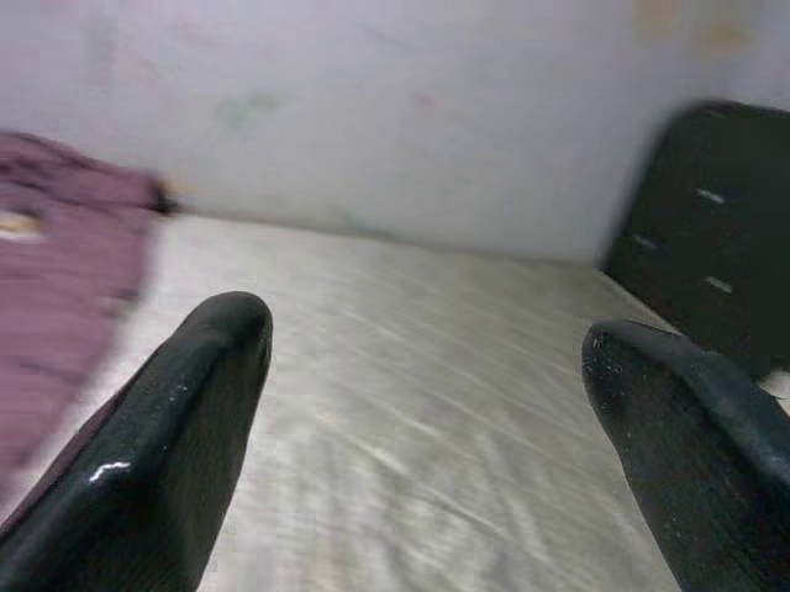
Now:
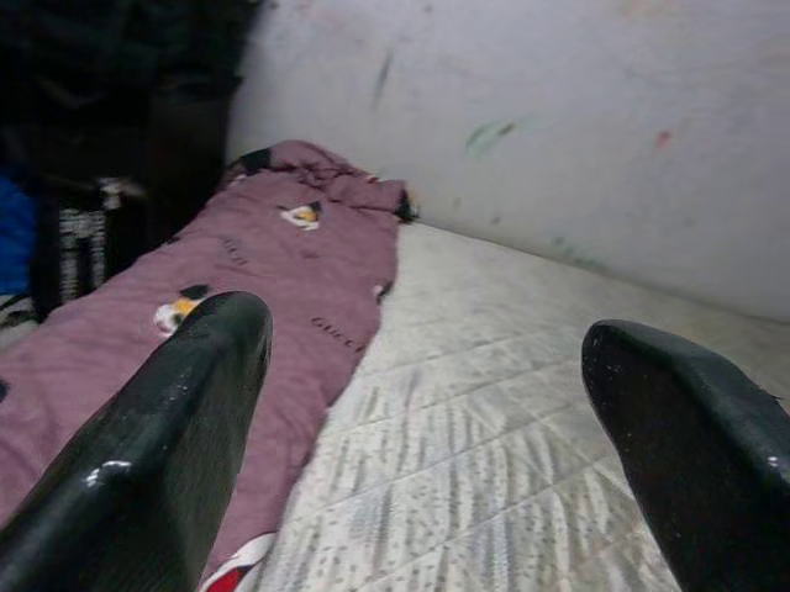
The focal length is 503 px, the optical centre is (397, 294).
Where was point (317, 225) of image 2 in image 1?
[38, 235]
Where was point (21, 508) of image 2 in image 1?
on the gripper
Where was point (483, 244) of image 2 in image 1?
[263, 229]
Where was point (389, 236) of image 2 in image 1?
[139, 235]
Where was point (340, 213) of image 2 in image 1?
[72, 217]
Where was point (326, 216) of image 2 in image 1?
[52, 222]
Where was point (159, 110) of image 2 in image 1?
out of view
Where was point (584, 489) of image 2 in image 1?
[349, 481]
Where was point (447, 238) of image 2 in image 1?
[220, 228]
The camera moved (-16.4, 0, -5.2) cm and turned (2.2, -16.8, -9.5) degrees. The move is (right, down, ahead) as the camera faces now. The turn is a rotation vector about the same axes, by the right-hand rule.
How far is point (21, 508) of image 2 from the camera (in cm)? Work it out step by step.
In image 1: it moves with the camera, so can't triangulate
Depth by eye ~ 5.3 cm
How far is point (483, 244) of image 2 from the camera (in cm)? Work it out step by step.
In image 1: (263, 229)
Lens distortion: small
Corrected for the turn = (263, 229) rotated by (-2.2, 16.8, 9.5) degrees = (424, 242)
Shift in x = 424 - 483 = -59 px
Pixels from centre = 424 - 397 = 27 px
Depth = (focal length * move right - pixels from centre * move ahead) / shift = (503 * (-16.4) - 27 * (-5.2)) / (-59) = (-8249.2 - (-140.4)) / (-59) = -8108.8 / (-59) = 137.4 cm
